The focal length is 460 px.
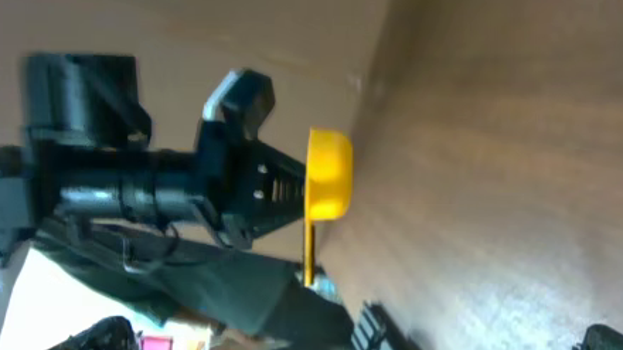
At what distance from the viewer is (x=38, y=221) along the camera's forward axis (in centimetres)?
33.2

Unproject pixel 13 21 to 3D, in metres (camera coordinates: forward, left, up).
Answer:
(0.836, 0.504, 0.261)

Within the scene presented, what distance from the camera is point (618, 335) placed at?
0.079 m

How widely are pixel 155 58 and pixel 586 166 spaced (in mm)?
770

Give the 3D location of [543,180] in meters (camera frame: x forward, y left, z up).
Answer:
(0.385, -0.204, -0.005)

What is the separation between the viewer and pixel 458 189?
0.518 metres

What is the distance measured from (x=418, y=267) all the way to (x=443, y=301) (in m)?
0.077

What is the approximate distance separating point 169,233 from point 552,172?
0.328m

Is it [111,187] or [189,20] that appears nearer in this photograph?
[111,187]

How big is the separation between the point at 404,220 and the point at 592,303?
336 mm

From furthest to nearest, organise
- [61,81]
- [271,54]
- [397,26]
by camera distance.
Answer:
[271,54], [397,26], [61,81]

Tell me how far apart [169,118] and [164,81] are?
0.227 ft

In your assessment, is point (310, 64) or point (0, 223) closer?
point (0, 223)

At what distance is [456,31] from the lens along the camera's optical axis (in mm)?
611

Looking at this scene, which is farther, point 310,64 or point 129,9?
point 310,64

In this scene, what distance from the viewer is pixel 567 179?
1.175 feet

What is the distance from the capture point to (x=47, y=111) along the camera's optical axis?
1.076 feet

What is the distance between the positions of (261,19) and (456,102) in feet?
1.588

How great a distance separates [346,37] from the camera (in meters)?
0.942

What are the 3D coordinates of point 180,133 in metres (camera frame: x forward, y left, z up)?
(0.921, 0.250, 0.079)

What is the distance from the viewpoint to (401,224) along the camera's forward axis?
638mm

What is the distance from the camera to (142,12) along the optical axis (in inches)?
33.99

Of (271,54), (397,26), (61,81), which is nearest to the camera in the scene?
(61,81)
